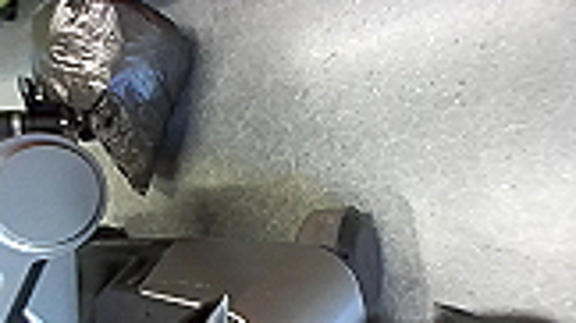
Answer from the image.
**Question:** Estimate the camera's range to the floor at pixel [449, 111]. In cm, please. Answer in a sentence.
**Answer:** It's roughly 38.0 centimetres from the lens.

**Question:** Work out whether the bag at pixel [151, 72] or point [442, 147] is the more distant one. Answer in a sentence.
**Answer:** I think the bag at pixel [151, 72].

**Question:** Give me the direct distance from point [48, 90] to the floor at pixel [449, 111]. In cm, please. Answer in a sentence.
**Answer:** It comes to 59.2 centimetres.

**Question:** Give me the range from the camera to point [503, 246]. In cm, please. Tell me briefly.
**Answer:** Depth: 36.8 centimetres.

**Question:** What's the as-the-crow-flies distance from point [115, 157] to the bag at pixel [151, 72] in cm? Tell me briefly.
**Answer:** About 15.7 centimetres, straight-line.

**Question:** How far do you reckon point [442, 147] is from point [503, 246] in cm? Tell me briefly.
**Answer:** approx 13.0 centimetres

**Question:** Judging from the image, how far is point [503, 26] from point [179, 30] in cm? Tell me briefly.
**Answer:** Around 45.4 centimetres, point to point.

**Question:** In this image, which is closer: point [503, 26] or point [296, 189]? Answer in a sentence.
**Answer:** That would be point [503, 26].

